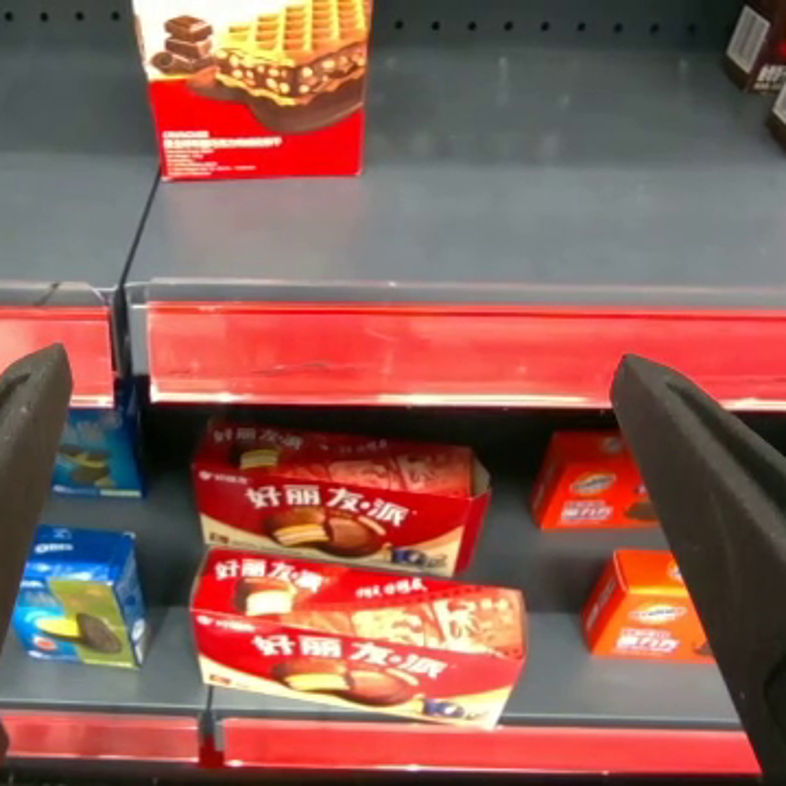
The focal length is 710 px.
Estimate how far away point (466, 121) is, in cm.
38.4
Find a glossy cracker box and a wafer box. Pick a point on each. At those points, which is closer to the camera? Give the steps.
Glossy cracker box: at (315, 632), depth ≈ 49.5 cm
Wafer box: at (252, 64), depth ≈ 30.4 cm
Compare the depths: 30.4 < 49.5
Answer: wafer box
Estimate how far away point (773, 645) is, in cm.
8.1
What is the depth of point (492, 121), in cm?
38.4
